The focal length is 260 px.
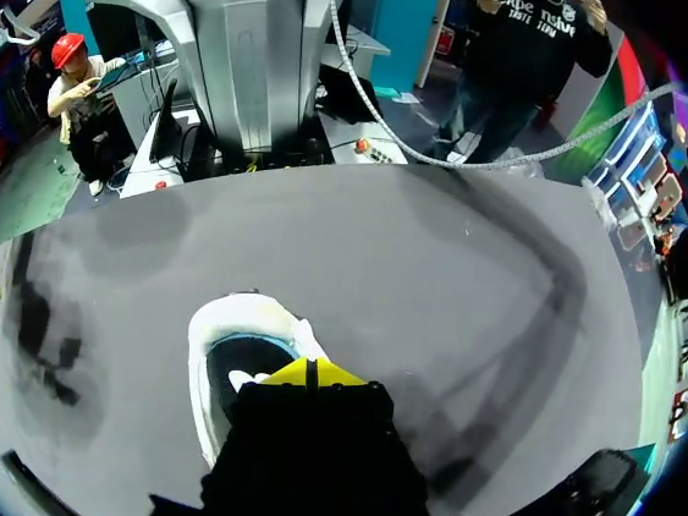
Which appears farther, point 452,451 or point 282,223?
point 282,223

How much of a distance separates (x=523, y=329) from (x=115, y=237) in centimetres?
51.9

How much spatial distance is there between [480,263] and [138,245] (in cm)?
41.0

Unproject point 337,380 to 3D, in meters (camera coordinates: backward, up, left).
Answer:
(-0.094, -0.048, 0.002)

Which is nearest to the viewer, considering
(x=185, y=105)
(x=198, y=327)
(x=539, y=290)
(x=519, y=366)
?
(x=198, y=327)

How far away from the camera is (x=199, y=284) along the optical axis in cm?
22.3

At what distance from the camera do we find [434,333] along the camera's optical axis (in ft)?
0.78

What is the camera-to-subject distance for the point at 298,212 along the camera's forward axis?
0.923 feet

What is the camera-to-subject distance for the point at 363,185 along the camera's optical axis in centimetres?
31.6

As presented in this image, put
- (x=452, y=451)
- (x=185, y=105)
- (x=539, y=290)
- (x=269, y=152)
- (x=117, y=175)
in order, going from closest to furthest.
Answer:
(x=452, y=451), (x=539, y=290), (x=269, y=152), (x=185, y=105), (x=117, y=175)

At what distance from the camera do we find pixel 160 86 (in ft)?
1.95

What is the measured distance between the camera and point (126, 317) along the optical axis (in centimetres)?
19.0

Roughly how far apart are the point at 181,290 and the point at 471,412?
0.31 metres

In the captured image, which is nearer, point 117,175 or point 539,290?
point 539,290

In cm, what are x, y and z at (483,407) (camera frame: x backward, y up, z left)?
(-20.5, -15.1, -14.7)

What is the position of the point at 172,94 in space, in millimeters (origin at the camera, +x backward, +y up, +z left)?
(-535, 502, 501)

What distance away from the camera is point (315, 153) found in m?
0.66

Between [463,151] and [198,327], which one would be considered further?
[463,151]

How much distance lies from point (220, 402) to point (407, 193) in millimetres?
303

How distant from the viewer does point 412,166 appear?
0.35 m

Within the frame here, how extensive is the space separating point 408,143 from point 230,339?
174.5cm

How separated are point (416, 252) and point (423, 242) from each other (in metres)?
0.02

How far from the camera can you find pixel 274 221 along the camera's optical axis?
27.0 cm
